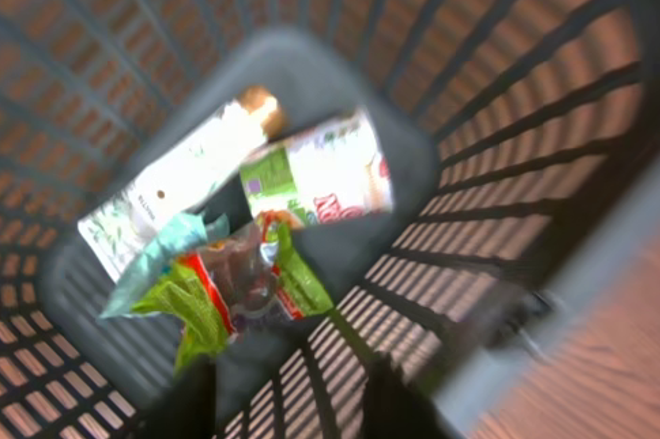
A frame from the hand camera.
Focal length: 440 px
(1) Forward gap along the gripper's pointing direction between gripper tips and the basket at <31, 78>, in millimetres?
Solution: 205 mm
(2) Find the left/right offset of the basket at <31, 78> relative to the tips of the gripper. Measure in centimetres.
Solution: Left: 15.2 cm
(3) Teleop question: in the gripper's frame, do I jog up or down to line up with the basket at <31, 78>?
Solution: Up
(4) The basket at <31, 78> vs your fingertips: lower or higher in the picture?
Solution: Higher
